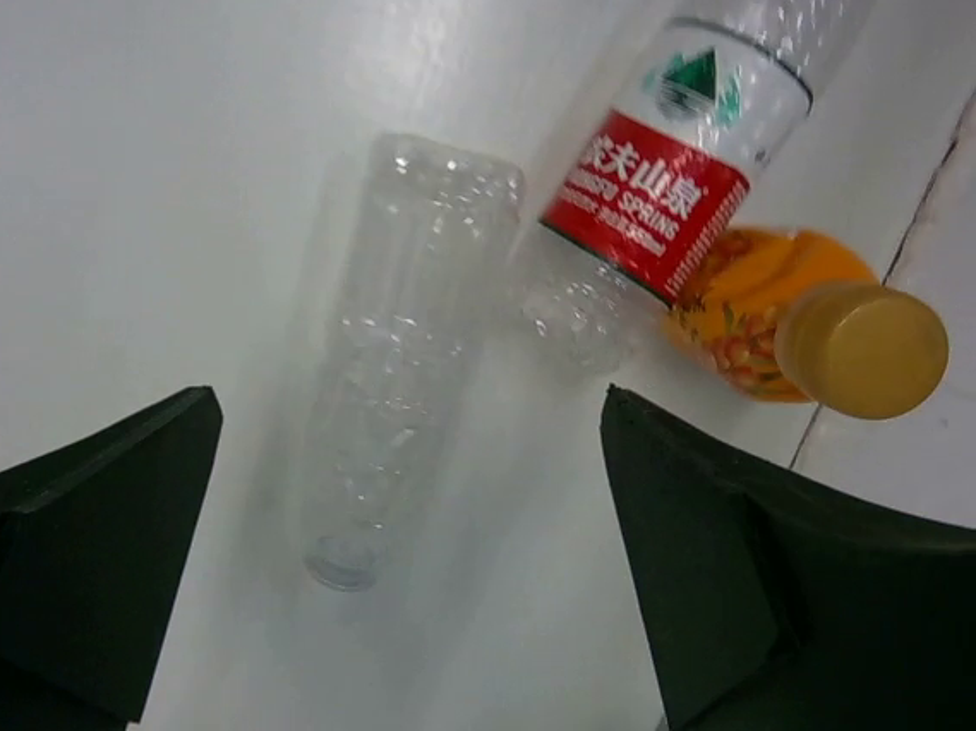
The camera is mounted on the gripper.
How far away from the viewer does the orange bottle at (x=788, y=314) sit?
0.212 m

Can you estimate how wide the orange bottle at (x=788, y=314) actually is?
0.057 m

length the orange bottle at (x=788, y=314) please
0.083 m

